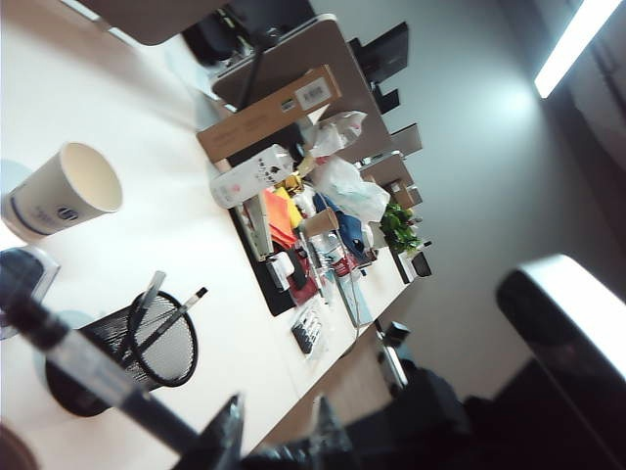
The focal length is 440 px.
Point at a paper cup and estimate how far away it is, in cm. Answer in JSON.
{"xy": [74, 188], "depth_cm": 39.4}
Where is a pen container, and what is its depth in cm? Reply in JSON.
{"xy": [161, 364], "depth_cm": 42.5}
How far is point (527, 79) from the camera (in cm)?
432.5
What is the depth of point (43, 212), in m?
0.411
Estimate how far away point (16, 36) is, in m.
0.533
